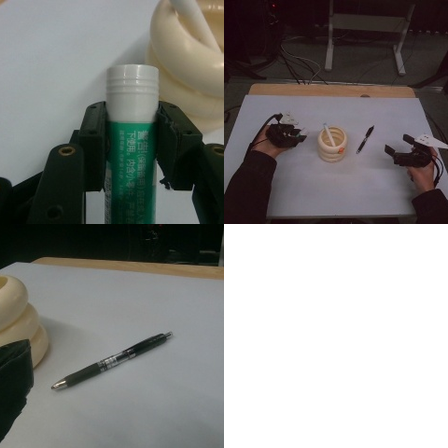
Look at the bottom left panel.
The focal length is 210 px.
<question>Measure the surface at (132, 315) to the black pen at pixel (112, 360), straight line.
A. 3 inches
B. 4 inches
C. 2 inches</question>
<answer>B</answer>
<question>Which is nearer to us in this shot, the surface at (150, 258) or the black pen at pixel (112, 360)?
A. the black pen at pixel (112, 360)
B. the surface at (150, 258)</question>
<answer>A</answer>
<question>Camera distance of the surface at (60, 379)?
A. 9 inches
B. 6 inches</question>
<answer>A</answer>
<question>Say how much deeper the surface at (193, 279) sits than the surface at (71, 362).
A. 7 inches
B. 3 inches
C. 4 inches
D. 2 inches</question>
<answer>C</answer>
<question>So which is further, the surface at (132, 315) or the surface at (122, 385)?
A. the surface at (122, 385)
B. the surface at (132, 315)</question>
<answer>B</answer>
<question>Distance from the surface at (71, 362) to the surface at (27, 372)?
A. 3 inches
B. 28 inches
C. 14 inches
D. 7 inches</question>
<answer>D</answer>
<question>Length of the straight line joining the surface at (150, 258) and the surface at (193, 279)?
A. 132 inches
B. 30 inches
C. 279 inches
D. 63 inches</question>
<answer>D</answer>
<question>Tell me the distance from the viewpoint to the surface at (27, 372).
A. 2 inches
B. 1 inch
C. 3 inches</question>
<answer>C</answer>
